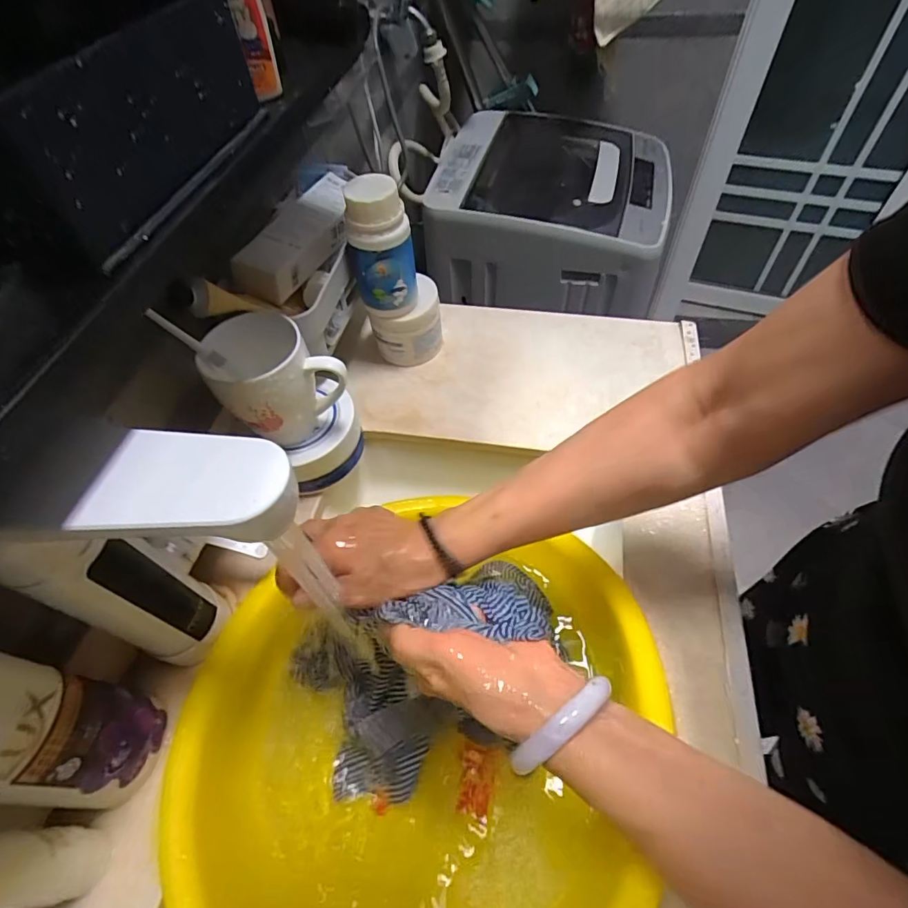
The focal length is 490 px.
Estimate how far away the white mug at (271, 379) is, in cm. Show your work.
Endpoints: (206, 334), (318, 427)
True size ≈ 12.8 cm
Size in the image = √((318 - 206)² + (427 - 334)²) = 146 px
Depth = focal length × true size / size in the image = 490 × 12.8 / 146 = 43.0 cm
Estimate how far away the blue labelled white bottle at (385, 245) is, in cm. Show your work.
Endpoints: (368, 173), (392, 317)
True size ≈ 14.7 cm
Size in the image = √((392 - 368)² + (317 - 173)²) = 146 px
Depth = focal length × true size / size in the image = 490 × 14.7 / 146 = 49.3 cm
